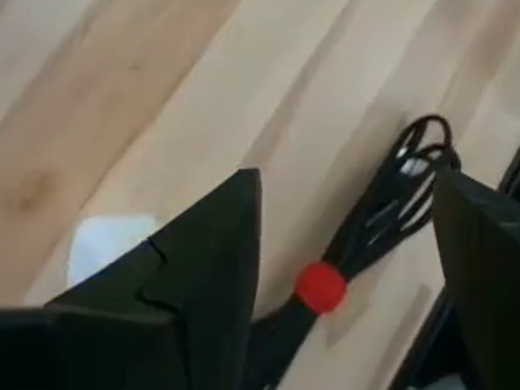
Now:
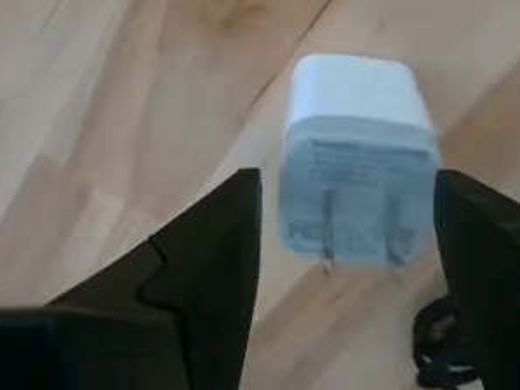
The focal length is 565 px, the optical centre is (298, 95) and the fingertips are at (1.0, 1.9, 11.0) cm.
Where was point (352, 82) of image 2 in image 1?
[115, 233]
